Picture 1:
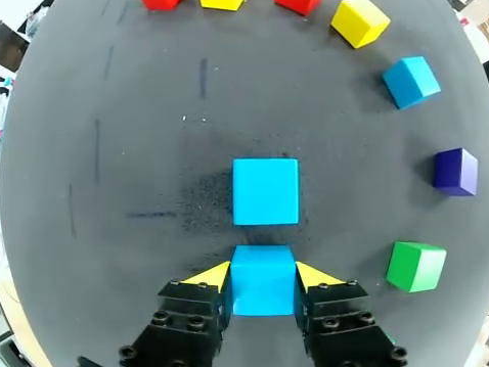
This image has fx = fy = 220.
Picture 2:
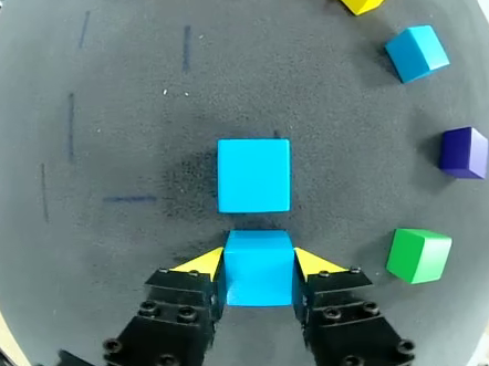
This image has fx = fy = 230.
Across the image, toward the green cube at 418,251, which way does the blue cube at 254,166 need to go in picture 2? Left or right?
right
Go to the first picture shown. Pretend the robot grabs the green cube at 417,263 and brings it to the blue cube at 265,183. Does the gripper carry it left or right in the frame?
left
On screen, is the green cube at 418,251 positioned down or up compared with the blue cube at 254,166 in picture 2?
down
